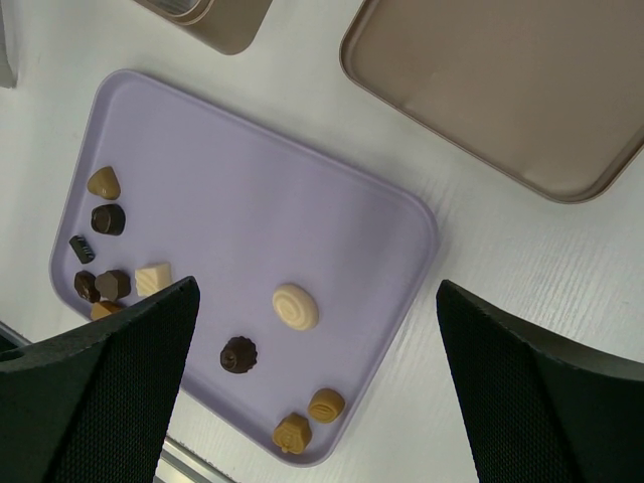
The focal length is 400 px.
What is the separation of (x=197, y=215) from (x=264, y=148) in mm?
79

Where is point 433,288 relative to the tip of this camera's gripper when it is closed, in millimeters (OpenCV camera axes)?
(76, 14, 113)

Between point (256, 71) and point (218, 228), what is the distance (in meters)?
0.123

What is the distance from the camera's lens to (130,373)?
9.8cm

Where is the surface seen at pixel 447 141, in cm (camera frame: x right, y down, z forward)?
(8.0, -6.4, 25.3)

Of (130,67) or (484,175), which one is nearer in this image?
(484,175)

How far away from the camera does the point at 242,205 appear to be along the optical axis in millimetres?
305

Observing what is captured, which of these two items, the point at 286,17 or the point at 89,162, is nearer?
the point at 286,17

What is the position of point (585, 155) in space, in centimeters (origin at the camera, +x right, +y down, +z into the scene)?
(15.3, -5.0, 22.8)

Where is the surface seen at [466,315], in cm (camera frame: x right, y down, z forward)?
(4.4, 2.3, 12.1)

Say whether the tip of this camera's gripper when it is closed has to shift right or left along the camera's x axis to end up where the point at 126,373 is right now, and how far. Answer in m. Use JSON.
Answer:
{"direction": "left", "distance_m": 0.046}

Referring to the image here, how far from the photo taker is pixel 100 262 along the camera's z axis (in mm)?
359

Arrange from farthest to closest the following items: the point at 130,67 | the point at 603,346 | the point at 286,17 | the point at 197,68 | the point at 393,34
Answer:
1. the point at 130,67
2. the point at 197,68
3. the point at 286,17
4. the point at 393,34
5. the point at 603,346

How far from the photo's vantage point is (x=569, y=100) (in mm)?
229

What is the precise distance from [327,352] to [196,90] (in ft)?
0.753

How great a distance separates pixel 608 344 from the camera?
0.756 ft

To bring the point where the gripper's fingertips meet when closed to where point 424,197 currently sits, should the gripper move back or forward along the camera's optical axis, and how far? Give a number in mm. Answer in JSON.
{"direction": "forward", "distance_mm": 111}

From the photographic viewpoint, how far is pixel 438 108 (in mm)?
254

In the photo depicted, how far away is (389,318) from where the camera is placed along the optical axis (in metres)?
0.271

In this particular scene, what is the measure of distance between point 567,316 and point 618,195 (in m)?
0.076

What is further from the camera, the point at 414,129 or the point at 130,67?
the point at 130,67

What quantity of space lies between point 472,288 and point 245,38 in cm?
23.8

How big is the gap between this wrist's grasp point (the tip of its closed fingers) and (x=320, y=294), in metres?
0.140

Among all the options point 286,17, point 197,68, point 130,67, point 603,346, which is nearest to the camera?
point 603,346

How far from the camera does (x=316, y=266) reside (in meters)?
0.287

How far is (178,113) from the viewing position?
1.048 ft

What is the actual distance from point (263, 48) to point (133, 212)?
176mm
